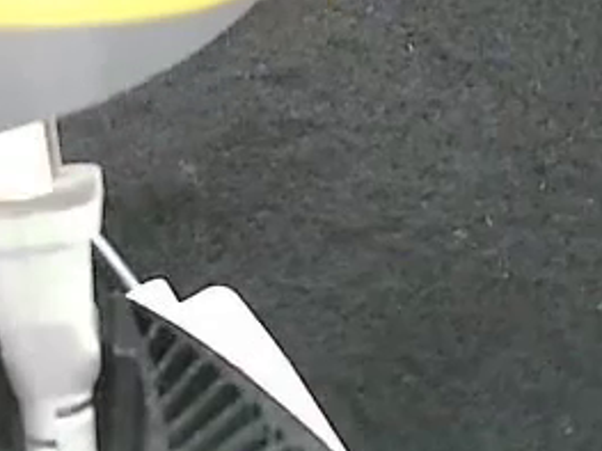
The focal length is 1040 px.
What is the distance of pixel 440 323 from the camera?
211mm

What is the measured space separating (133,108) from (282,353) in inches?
2.30

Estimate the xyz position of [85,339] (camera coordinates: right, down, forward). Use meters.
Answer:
(-0.026, 0.014, 0.123)

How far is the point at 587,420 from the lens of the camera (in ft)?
0.690

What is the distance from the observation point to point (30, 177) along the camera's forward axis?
0.114 metres

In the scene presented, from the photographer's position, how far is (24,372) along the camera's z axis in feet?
0.396

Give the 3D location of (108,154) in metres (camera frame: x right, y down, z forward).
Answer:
(-0.038, -0.014, 0.207)

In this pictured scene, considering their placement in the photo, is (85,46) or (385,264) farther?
(385,264)

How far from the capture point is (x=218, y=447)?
0.104 metres

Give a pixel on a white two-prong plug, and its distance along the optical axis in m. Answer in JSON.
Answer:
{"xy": [42, 326], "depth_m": 0.119}

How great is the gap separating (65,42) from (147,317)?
0.162ft

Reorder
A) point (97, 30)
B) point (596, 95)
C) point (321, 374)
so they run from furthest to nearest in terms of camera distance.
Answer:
point (596, 95) > point (321, 374) > point (97, 30)

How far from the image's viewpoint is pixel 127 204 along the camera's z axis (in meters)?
0.204

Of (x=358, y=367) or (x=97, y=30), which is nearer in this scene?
(x=97, y=30)

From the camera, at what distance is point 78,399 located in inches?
4.91

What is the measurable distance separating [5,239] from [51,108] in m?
0.025

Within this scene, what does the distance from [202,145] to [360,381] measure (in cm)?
5.6

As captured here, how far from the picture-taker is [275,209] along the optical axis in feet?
0.692
